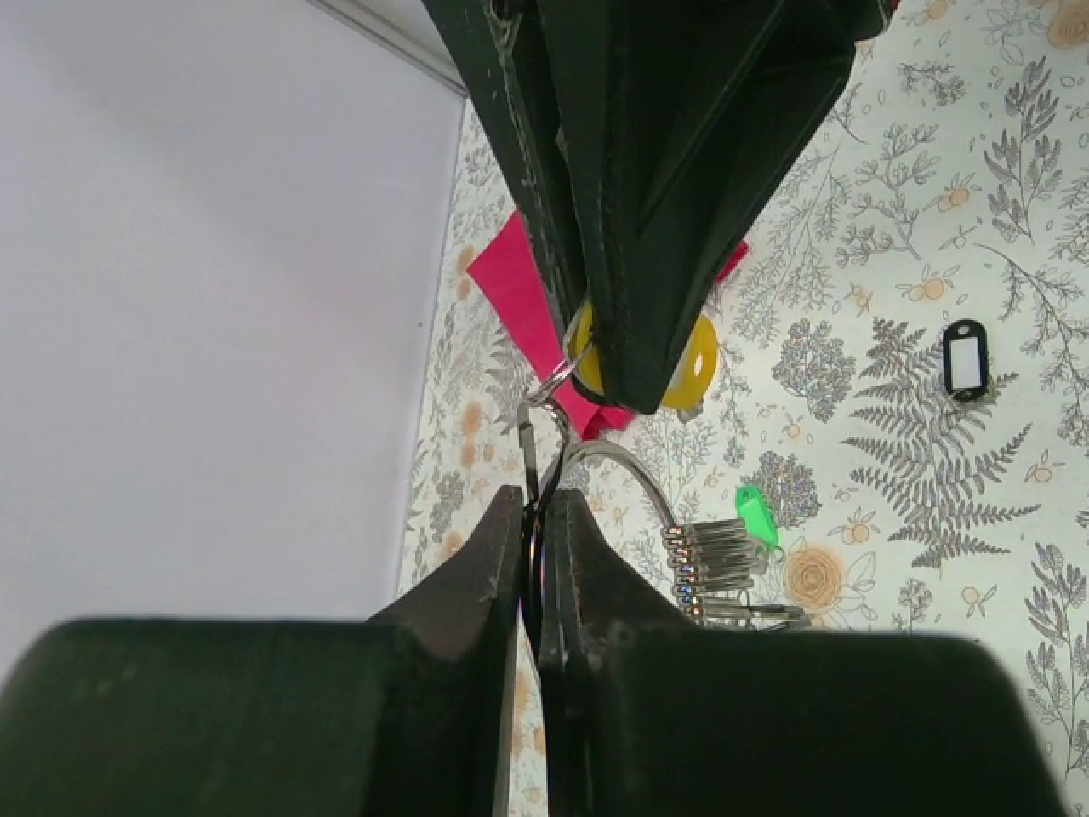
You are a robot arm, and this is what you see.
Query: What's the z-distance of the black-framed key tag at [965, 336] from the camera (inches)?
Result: 15 inches.
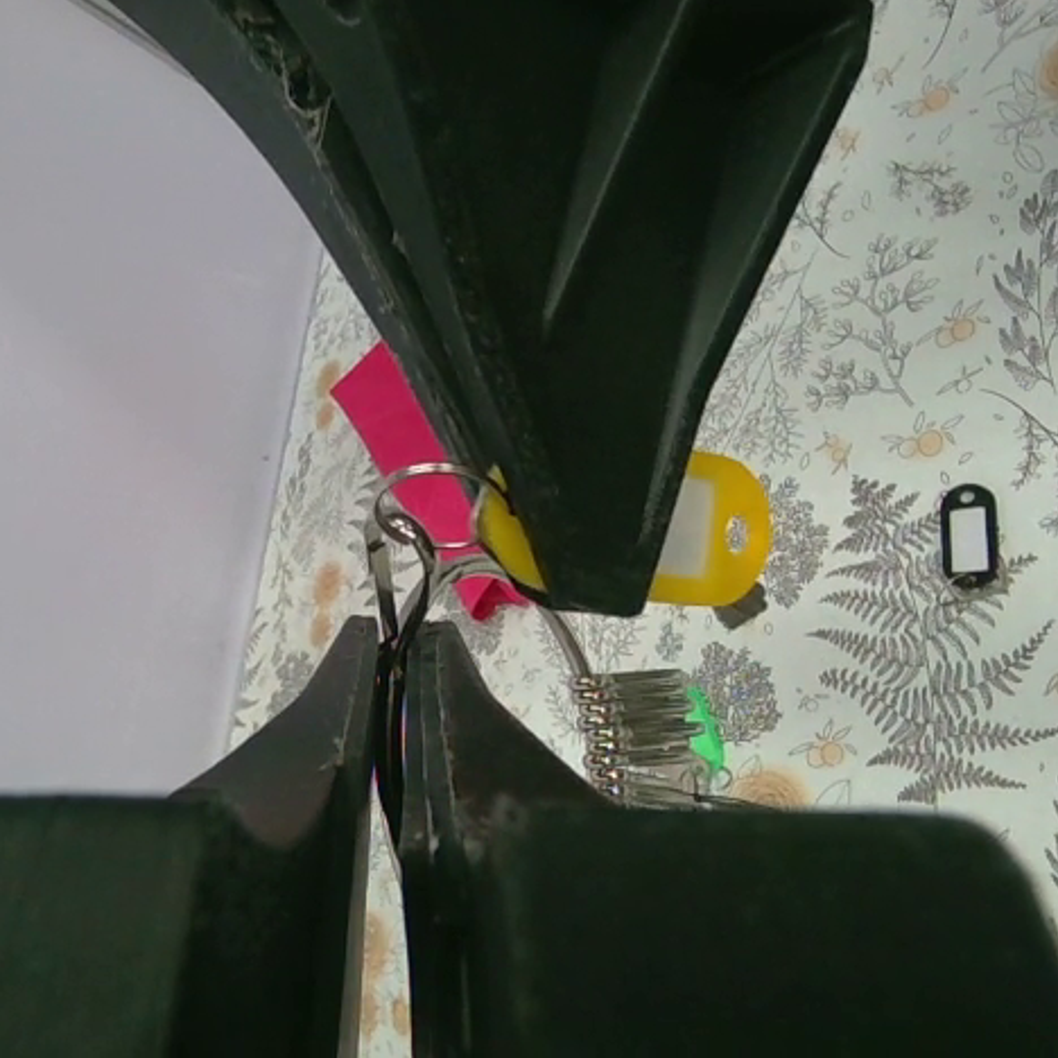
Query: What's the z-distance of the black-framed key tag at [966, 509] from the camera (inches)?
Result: 16 inches.
